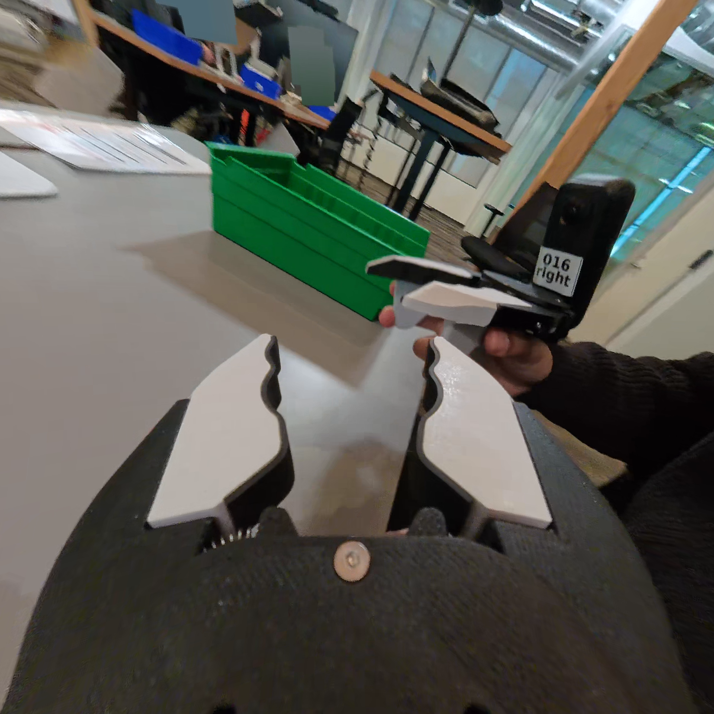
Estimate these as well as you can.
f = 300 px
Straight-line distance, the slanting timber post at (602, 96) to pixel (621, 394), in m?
approximately 2.866 metres
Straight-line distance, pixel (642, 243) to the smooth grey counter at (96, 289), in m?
approximately 4.393 metres
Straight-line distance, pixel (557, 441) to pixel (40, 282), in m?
approximately 2.036 metres
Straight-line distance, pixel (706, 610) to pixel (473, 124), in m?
approximately 1.825 metres
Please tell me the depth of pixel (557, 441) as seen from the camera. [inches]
approximately 65.2 inches
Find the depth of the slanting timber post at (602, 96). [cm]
approximately 203.9 centimetres
